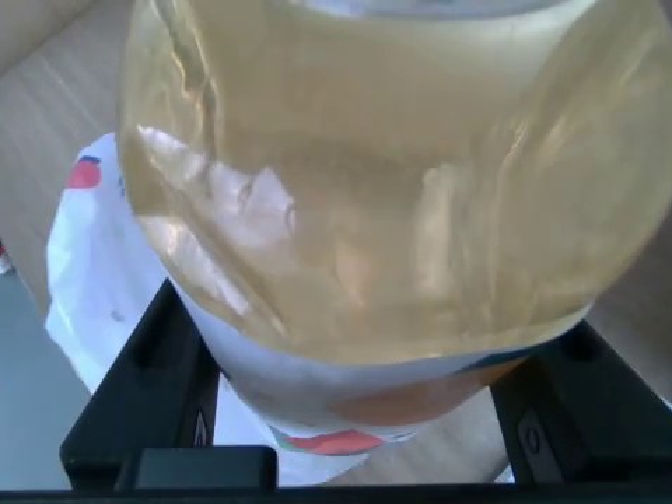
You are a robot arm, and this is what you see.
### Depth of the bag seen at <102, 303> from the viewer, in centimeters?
23.1 centimeters.

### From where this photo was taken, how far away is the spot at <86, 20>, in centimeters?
51.8 centimeters.

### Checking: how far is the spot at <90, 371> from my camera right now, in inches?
9.5 inches.

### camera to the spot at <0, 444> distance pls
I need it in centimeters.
108.5 centimeters.

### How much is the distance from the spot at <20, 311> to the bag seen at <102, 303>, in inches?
50.4 inches.

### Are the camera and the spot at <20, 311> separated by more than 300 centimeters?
No.

